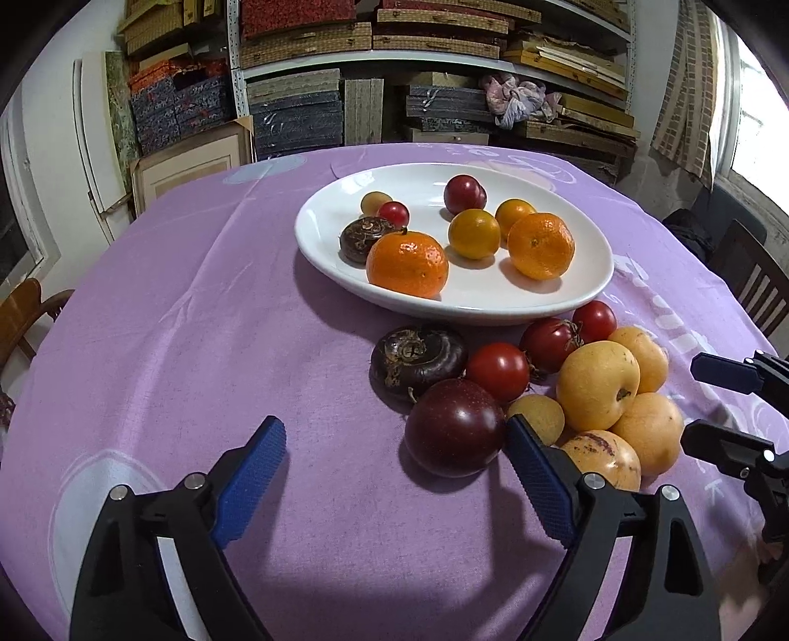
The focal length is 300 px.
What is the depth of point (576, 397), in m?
0.115
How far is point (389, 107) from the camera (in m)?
1.125
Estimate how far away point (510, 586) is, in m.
0.086
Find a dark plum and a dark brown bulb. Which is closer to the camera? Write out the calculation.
Dark plum: pixel (456, 427), depth ≈ 10.6 cm
Dark brown bulb: pixel (417, 355), depth ≈ 14.4 cm
Depths: 10.6 < 14.4
Answer: dark plum
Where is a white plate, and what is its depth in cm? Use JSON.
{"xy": [410, 182], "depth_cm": 30.2}
